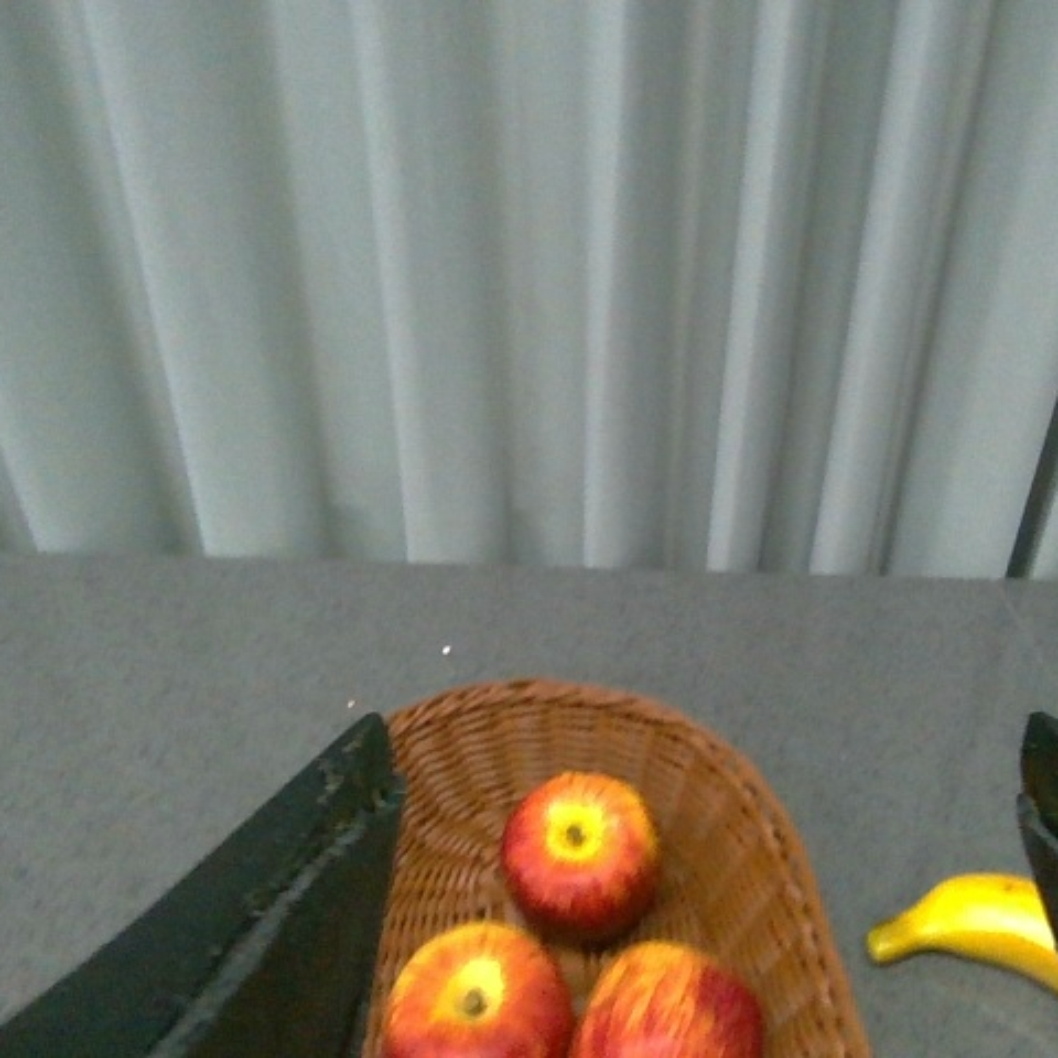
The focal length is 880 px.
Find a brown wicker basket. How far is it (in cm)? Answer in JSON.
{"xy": [474, 748], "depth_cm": 45.7}
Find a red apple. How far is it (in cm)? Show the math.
Position in the image: (662, 1001)
Edges: (589, 999), (754, 999)
Apparent span = 754 - 589 = 165 px
True span: about 6.0 cm
Depth = focal length * true span / apparent span = 880 * 6.0 / 165 = 32.0 cm
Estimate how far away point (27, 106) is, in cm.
54.8
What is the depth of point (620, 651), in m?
0.611
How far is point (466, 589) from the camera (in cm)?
67.3
